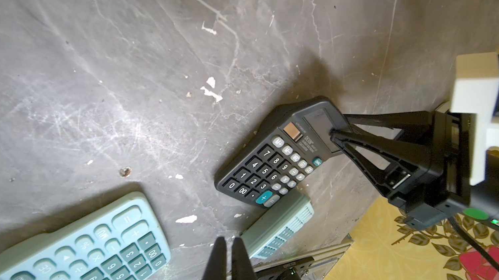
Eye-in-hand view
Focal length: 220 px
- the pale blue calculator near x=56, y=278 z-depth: 18 centimetres
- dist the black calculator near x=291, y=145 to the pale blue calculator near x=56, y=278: 24 centimetres
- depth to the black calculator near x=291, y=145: 24 centimetres
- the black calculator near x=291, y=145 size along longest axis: 15 centimetres
